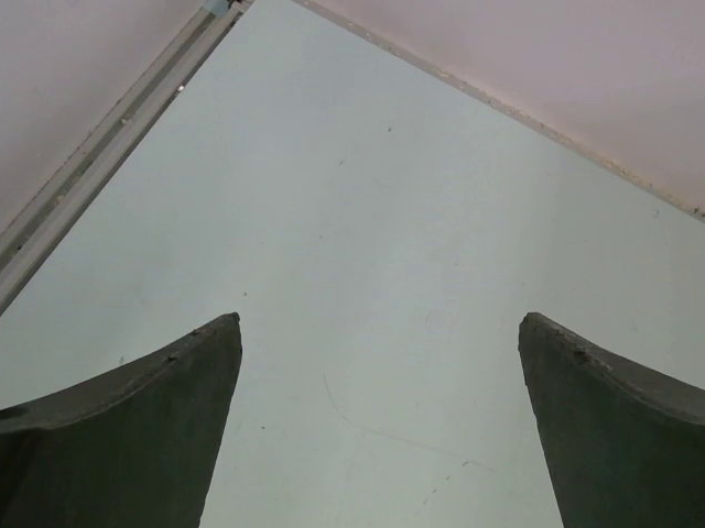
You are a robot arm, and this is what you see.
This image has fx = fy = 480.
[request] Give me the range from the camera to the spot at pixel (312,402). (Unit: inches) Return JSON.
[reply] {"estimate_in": 14.9}
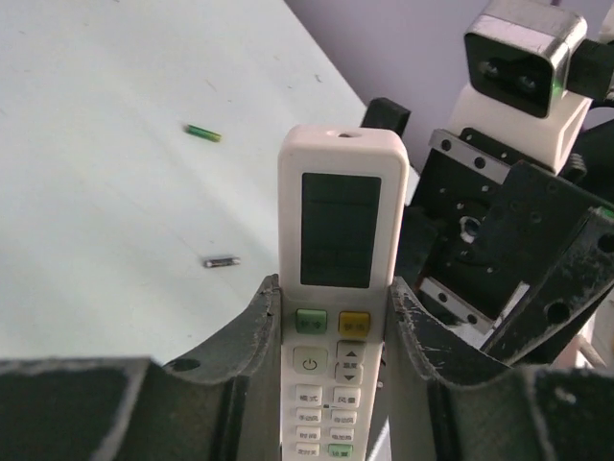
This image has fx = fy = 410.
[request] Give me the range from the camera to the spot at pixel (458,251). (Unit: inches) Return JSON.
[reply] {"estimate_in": 8.7}
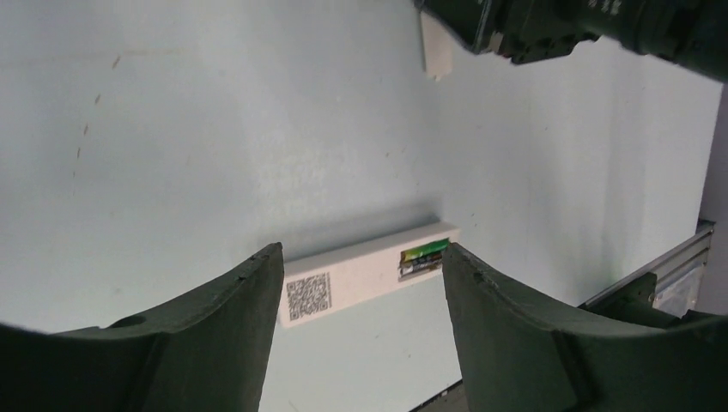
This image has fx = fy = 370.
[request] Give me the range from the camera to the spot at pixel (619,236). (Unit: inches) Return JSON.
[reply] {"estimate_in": 18.5}
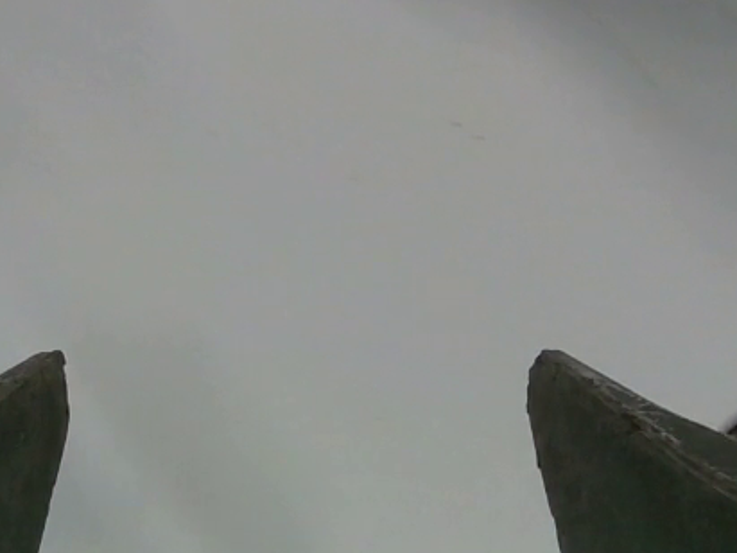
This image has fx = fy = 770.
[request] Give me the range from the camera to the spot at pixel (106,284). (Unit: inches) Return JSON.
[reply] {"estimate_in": 13.0}
